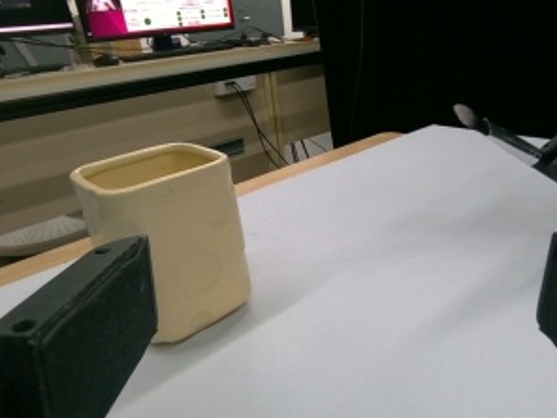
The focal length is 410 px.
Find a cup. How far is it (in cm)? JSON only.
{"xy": [155, 192], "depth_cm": 22.1}
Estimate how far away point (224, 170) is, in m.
0.25
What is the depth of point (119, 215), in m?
0.22
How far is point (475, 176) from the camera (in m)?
0.48
